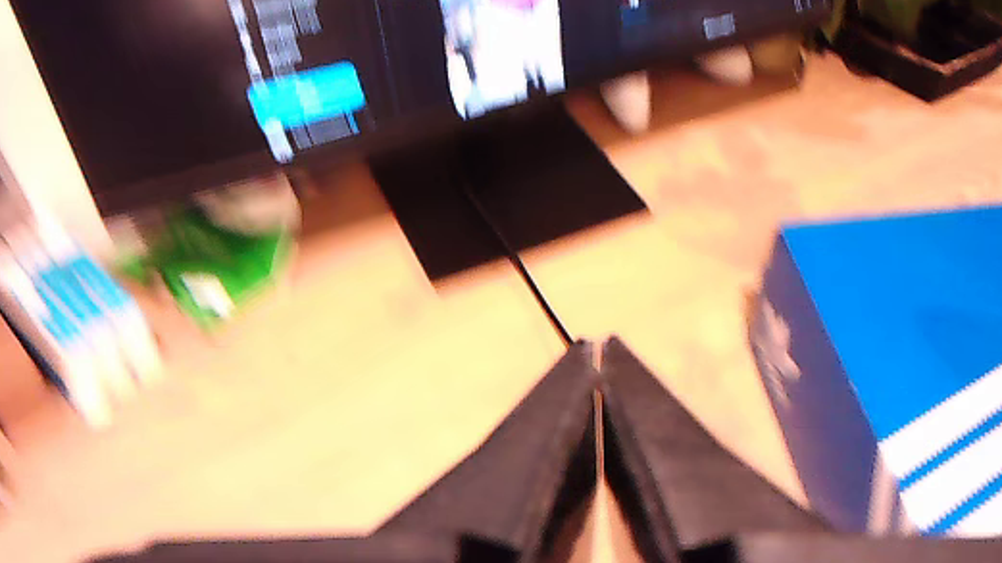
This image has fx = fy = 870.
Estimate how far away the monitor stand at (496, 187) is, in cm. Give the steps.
Physical size ≈ 18.1 cm
Endpoints: (399, 221), (603, 152)
Size in pixels = sqrt((603 - 399)^2 + (221 - 152)^2) = 215 px
Depth = focal length * physical size / size in pixels = 870 * 18.1 / 215 = 73.2 cm
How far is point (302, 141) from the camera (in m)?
0.54
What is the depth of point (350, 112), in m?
0.55
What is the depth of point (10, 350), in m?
0.51
